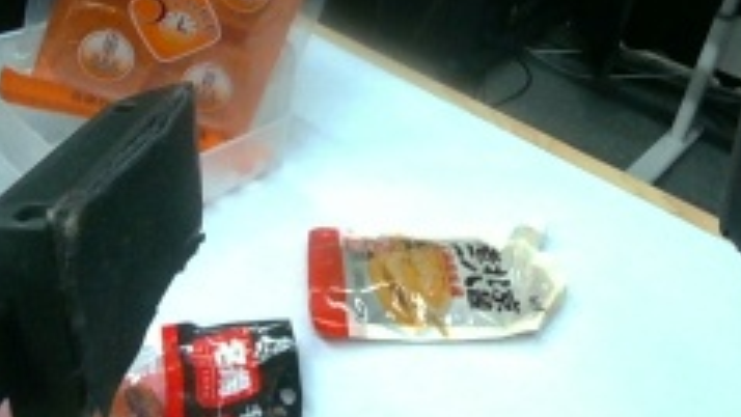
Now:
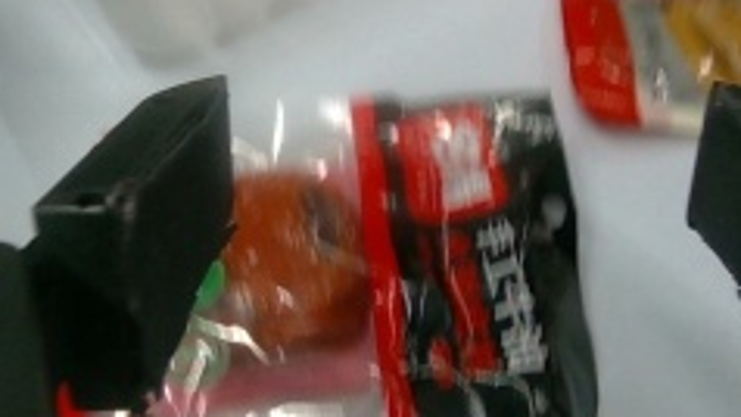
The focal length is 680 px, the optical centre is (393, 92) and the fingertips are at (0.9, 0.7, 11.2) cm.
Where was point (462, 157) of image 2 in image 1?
[233, 361]
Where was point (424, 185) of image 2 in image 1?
[208, 381]
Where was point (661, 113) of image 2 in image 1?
[361, 327]
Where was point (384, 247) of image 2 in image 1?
out of view
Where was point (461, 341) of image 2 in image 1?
out of view
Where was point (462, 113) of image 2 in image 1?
[235, 333]
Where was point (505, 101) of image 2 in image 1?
[263, 326]
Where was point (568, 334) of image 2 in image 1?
out of view
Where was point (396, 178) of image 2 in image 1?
[190, 378]
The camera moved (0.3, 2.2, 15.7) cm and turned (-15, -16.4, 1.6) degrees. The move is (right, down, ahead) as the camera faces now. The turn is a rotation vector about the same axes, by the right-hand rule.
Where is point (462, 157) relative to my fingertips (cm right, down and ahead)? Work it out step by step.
Same point in image 1: (233, 361)
Lens distortion: small, but the parallax is too slight for a reliable depth
Depth by eye ≈ 21.7 cm
Right of the camera = (x − centre x) × depth / focal length = (462 − 393) × 21.7 / 680 = 2.2 cm
Down from the camera = (y − centre y) × depth / focal length = (157 − 92) × 21.7 / 680 = 2.1 cm
Offset = (right, down, depth) − fingertips = (2.2, 2.1, 21.7) − (0.9, 0.7, 11.2) = (1.3, 1.4, 10.5) cm
Between the fingers? no
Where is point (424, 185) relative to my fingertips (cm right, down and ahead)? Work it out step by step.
Same point in image 1: (208, 381)
Lens distortion: small
Without the rotation = (208, 381) rotated by (15, 16.4, -1.6) degrees = (419, 183)
Disparity in x = 419 − 424 = -5 px, too small to triangulate
Depth by eye ≈ 20.9 cm
Right of the camera = (x − centre x) × depth / focal length = (424 − 393) × 20.9 / 680 = 1.0 cm
Down from the camera = (y − centre y) × depth / focal length = (185 − 92) × 20.9 / 680 = 2.9 cm
Offset = (right, down, depth) − fingertips = (1.0, 2.9, 20.9) − (0.9, 0.7, 11.2) = (0.1, 2.2, 9.7) cm
Between the fingers? no
